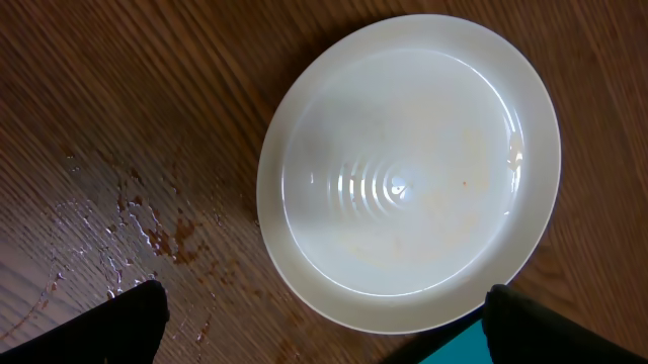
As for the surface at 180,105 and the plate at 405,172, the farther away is the plate at 405,172.
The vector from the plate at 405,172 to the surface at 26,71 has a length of 21.5 centimeters.
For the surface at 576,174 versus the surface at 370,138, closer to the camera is the surface at 370,138.
